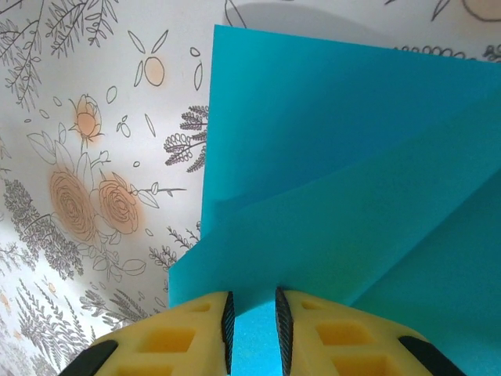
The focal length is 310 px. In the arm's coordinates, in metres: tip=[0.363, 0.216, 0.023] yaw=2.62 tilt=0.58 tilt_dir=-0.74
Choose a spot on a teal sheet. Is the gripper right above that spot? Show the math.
Teal sheet: pixel (352, 184)
Where the gripper would land: (260, 299)
Gap right in the picture ≈ 0.024 m
Gap up in the picture ≈ 0.039 m
Picture right, in the arm's axes = (cos(yaw), sin(yaw)) = (cos(2.62), sin(2.62)) = (-0.867, 0.498)
Picture up, in the arm's axes = (-sin(yaw), cos(yaw)) = (-0.498, -0.867)
Move = gap right × picture right + gap up × picture up = 0.024 × (-0.867, 0.498) + 0.039 × (-0.498, -0.867) = (-0.040, -0.022) m
Target = tip + move = (0.363, 0.216) + (-0.040, -0.022) = (0.323, 0.194) m
Length of the move = √((-0.040)² + (-0.022)²) = 0.046 m
Lined up (within 0.02 m)? 0.046 ≥ 0.02, so no
